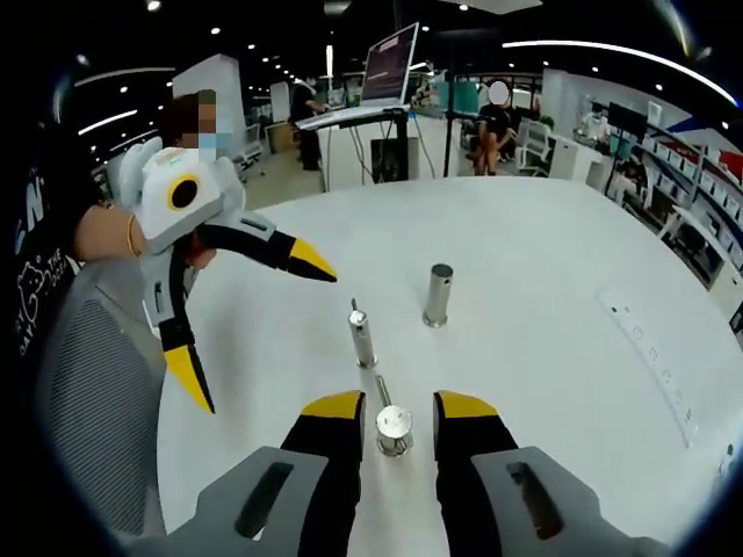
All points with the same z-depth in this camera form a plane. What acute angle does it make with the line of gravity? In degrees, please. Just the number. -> 42
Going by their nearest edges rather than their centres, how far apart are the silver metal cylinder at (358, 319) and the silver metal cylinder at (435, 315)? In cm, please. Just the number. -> 6
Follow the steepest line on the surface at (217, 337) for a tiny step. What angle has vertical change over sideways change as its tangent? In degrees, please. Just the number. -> 0
